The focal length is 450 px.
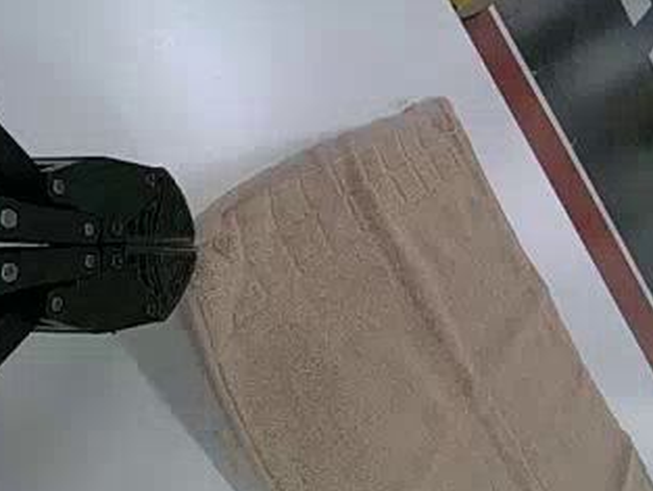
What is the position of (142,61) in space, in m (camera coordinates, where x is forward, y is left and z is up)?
(0.268, 0.107, 0.108)

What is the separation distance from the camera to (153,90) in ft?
0.874

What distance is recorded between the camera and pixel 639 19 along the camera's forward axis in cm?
556.3

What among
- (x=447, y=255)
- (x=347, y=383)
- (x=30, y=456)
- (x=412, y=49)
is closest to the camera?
(x=30, y=456)

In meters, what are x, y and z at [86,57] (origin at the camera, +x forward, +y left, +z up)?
(0.249, 0.130, 0.102)

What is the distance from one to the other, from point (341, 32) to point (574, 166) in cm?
286.3

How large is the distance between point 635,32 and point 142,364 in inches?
265.37

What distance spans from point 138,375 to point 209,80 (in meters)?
0.183

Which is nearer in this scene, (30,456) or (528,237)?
(30,456)

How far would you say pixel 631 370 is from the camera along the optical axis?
20.47 inches

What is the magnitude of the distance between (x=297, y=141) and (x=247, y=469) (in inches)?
8.22

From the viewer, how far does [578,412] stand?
424 mm

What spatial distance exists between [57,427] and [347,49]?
13.08 inches

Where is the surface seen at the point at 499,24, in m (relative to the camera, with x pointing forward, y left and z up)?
(2.663, -1.046, 1.337)

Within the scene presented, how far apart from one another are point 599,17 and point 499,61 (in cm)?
278.8

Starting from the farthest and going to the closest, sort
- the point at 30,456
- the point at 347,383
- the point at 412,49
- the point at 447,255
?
1. the point at 412,49
2. the point at 447,255
3. the point at 347,383
4. the point at 30,456

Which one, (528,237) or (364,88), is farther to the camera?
(528,237)

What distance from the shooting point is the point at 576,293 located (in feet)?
1.622

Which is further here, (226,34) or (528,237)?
(528,237)

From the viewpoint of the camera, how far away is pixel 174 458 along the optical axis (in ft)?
0.720

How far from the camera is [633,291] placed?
277.1 centimetres

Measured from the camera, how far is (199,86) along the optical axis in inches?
11.26

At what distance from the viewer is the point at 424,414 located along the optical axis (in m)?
0.311
